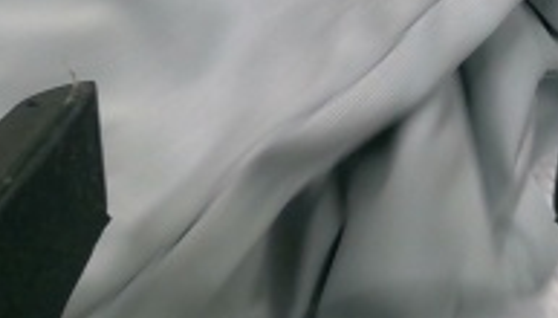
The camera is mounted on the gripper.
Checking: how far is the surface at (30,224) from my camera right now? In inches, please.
2.9 inches
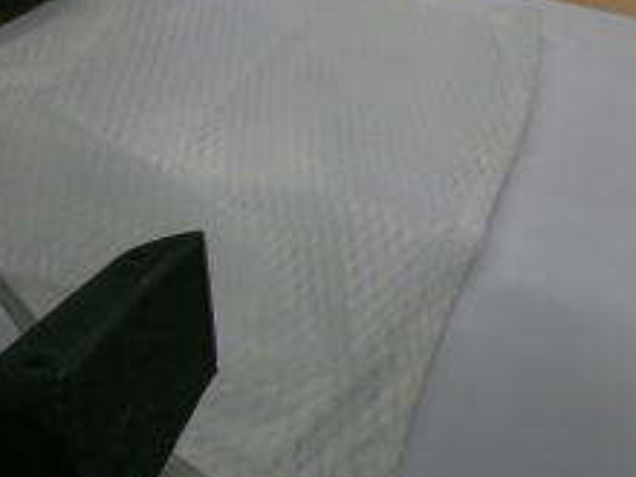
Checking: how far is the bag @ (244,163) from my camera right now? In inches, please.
11.1 inches
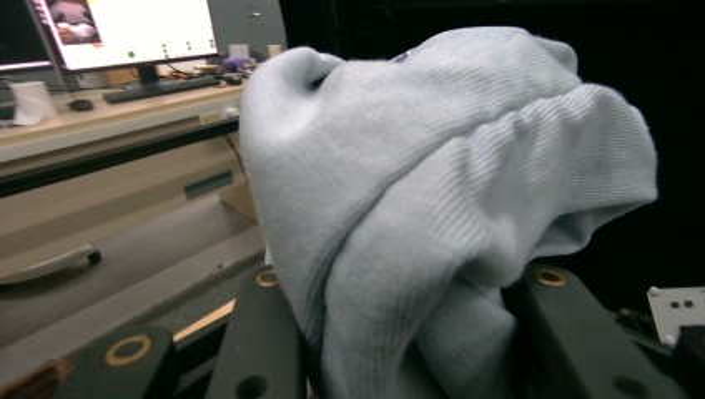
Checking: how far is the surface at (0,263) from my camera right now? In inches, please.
44.7 inches
